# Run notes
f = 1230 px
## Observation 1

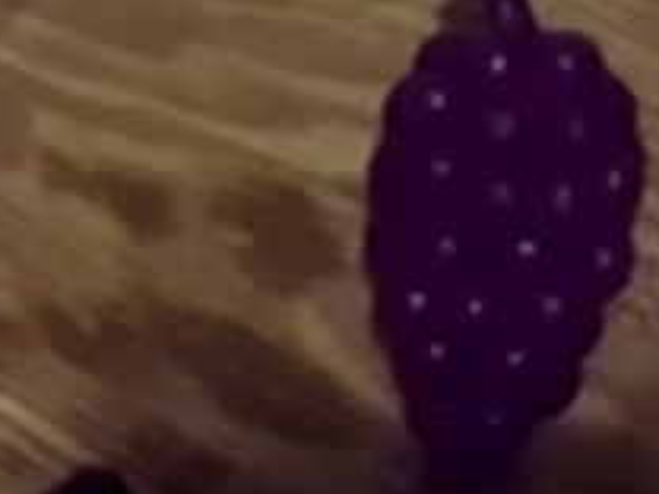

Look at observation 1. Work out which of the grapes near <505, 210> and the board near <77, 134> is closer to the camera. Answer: the grapes
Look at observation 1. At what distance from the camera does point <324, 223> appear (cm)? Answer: 36.2 centimeters
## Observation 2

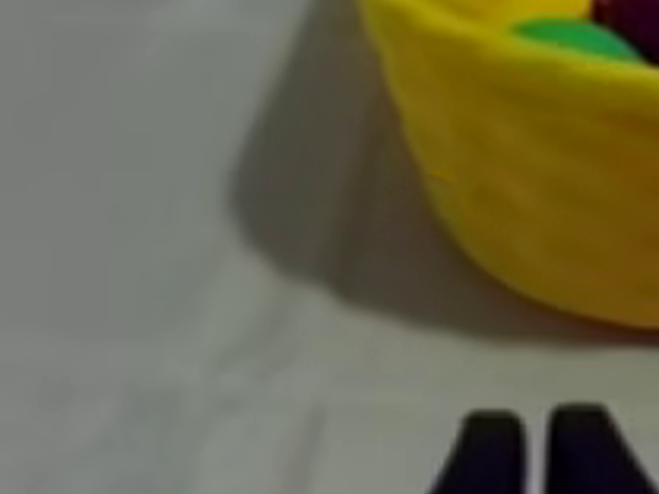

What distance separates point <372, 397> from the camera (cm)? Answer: 35.6 centimeters
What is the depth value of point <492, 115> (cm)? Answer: 31.0 centimeters
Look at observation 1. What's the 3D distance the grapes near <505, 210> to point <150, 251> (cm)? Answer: 11.2 centimeters
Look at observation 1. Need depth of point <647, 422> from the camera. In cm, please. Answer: 33.3 centimeters
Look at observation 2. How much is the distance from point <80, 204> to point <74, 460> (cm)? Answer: 11.0 centimeters
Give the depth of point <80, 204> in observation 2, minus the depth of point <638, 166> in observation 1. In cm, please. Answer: 10.0 centimeters
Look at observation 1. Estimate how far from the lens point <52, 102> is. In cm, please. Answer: 38.4 centimeters
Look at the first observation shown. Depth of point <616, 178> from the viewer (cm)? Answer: 32.9 centimeters
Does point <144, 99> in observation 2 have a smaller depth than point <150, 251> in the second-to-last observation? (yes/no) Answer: no
